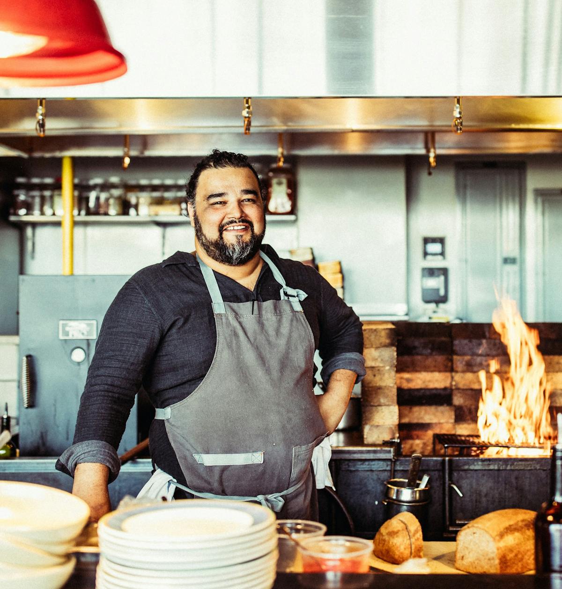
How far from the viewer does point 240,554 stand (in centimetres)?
79

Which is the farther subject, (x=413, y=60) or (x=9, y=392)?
(x=9, y=392)

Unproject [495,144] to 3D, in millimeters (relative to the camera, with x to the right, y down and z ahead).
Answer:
(1406, -980, 4477)

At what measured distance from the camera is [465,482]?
8.19 ft

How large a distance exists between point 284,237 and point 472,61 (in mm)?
3000

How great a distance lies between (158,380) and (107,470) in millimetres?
338

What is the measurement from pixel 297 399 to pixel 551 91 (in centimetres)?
161

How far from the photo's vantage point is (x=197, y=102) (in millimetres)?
2932

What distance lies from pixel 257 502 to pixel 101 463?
454 millimetres

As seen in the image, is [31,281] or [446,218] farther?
[446,218]

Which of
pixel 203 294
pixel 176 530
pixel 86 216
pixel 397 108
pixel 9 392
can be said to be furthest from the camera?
pixel 86 216

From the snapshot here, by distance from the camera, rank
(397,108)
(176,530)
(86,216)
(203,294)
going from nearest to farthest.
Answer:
(176,530)
(203,294)
(397,108)
(86,216)

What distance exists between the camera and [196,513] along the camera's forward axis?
0.93 metres

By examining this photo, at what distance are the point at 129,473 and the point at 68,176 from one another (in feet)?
10.1

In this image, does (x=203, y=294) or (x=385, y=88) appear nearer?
(x=203, y=294)

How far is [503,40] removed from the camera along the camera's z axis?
2492 millimetres

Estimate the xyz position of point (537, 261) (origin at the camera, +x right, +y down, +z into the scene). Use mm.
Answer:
(2133, -274, 5676)

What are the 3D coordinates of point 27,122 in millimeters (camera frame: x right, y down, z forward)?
(-1217, -823, 3279)

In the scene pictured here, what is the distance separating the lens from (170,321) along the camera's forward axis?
171cm

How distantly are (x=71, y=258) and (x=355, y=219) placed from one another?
2187 mm

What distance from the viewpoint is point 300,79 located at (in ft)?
8.29

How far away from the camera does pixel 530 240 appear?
224 inches

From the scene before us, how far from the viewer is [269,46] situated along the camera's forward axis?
2.51 metres
